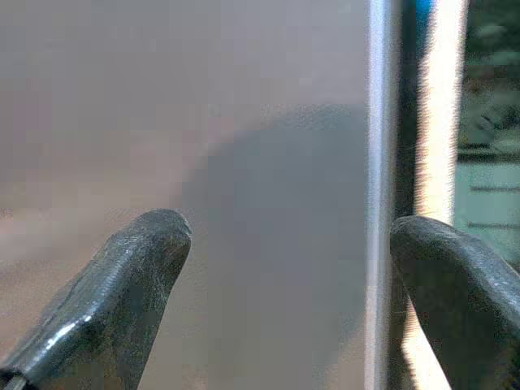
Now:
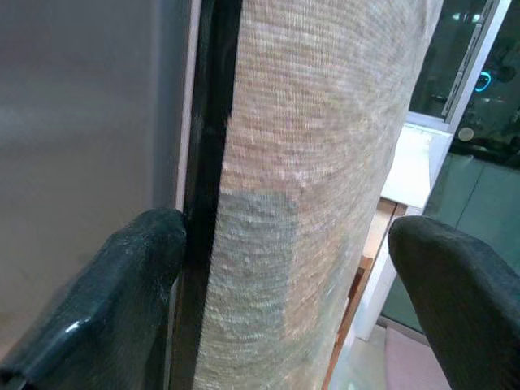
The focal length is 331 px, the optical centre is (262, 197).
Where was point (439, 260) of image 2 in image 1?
on the gripper
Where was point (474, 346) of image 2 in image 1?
on the gripper
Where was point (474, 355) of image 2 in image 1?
on the gripper
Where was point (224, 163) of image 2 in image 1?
[416, 160]
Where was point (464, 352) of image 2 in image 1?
on the gripper
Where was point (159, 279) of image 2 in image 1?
on the gripper
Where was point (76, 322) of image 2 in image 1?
on the gripper
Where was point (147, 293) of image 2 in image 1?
on the gripper
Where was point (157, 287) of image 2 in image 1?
on the gripper
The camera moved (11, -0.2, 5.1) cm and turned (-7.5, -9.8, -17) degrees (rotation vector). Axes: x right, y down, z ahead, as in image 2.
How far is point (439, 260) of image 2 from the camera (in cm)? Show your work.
In image 1: it moves with the camera, so can't triangulate
Estimated depth ≈ 7.7 cm
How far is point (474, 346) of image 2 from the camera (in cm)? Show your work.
In image 1: it moves with the camera, so can't triangulate
Estimated depth ≈ 6.4 cm
